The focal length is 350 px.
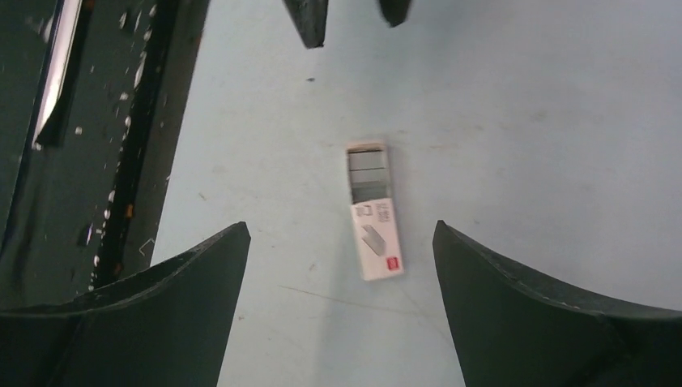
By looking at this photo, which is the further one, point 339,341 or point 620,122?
point 620,122

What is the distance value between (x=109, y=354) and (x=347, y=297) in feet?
0.70

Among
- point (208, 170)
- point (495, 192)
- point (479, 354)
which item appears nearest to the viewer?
point (479, 354)

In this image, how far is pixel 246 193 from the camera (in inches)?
10.07

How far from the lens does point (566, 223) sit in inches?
11.03

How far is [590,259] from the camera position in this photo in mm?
282

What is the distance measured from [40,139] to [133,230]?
85mm

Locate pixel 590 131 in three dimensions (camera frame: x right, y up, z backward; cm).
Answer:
(20.3, 5.0, -28.1)

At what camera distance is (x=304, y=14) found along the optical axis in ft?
0.49

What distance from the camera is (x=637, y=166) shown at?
28.6cm

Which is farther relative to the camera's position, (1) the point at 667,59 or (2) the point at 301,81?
(1) the point at 667,59

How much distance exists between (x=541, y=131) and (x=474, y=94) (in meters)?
0.06

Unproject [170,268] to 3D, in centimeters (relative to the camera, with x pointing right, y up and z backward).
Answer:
(-4.7, -2.1, -9.5)

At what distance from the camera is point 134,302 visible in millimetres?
72

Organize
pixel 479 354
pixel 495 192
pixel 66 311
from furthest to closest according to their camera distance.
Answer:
1. pixel 495 192
2. pixel 479 354
3. pixel 66 311

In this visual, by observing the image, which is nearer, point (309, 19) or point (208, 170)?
point (309, 19)

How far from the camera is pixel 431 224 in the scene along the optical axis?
0.27 meters

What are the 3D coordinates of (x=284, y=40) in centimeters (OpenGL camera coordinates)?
(-4.2, 11.2, -25.7)

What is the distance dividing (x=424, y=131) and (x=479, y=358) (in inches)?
7.62

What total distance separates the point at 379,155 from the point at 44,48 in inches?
9.56

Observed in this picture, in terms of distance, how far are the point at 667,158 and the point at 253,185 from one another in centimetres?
34.0

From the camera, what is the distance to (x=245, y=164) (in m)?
0.26

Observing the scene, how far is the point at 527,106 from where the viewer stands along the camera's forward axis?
10.86 inches
